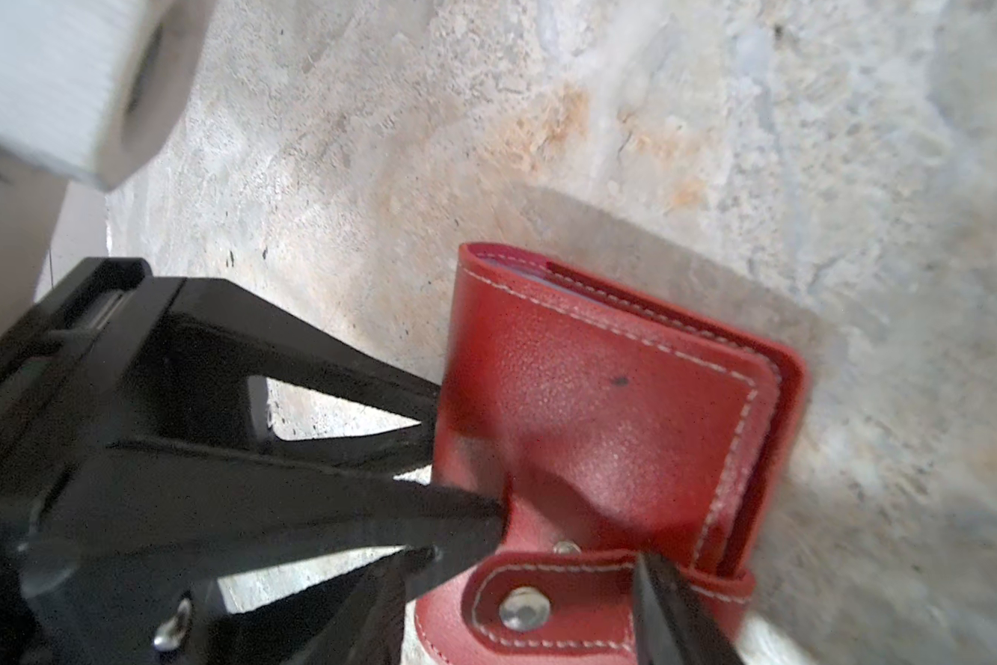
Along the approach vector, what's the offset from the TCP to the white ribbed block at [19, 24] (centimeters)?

0.6 cm

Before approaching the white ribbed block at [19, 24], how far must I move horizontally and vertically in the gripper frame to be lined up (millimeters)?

58 mm left, then 88 mm up

